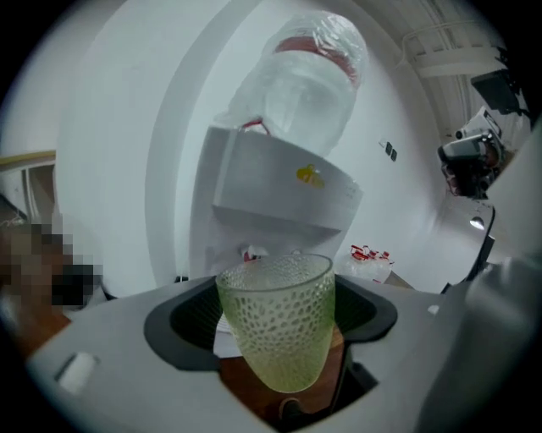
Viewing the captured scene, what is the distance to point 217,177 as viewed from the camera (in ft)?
0.436

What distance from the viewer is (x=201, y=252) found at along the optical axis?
16.6 cm

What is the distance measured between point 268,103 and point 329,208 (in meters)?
0.208

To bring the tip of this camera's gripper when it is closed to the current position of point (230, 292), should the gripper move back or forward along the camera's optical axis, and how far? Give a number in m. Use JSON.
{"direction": "back", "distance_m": 0.038}

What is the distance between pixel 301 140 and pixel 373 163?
972 mm

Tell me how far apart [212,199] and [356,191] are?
0.241m

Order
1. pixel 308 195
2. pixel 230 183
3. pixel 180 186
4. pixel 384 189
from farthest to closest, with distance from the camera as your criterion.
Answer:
pixel 384 189
pixel 180 186
pixel 308 195
pixel 230 183

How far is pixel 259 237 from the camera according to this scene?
0.195 metres

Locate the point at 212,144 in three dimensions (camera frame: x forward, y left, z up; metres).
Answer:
(0.118, 0.065, 0.075)

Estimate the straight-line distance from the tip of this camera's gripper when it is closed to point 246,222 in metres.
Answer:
0.090

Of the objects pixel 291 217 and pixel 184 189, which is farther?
pixel 184 189

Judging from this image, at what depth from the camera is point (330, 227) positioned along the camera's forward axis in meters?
0.224

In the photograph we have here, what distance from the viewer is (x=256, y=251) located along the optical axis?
0.666ft

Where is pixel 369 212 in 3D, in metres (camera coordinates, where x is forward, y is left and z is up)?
(0.962, -0.842, 0.019)

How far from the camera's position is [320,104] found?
184 millimetres

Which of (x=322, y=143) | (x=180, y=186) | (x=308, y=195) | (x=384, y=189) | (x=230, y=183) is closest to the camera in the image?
(x=230, y=183)

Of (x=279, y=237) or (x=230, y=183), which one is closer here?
(x=230, y=183)

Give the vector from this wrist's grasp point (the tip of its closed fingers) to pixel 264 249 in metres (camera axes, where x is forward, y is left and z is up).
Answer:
(0.100, 0.022, -0.004)

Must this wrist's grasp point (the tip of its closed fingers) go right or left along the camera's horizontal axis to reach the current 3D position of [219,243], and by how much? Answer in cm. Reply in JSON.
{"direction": "left", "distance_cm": 8.4}

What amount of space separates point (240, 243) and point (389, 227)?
1.707 meters

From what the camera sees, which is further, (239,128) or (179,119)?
(179,119)

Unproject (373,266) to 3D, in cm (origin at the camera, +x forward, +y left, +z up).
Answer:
(98.9, -95.4, -49.8)

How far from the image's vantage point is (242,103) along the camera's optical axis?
20.4 cm

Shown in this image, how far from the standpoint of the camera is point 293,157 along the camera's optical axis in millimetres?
154

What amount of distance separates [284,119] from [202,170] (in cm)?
17.0

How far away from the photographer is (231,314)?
0.242ft

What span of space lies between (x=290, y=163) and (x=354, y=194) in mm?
147
